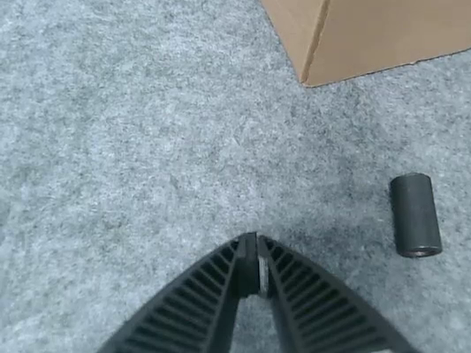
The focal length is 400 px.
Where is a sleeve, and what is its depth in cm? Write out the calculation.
Location: (415, 214)
Opposite edges: (408, 174), (420, 257)
Size in the image = √((420 − 408)² + (257 − 174)²) = 84 px
Real size ≈ 3.7 cm
Depth = focal length × real size ÷ size in the image = 400 × 3.7 ÷ 84 = 17.6 cm
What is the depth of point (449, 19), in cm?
19.9
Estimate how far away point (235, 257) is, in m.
0.113
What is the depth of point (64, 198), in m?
0.170
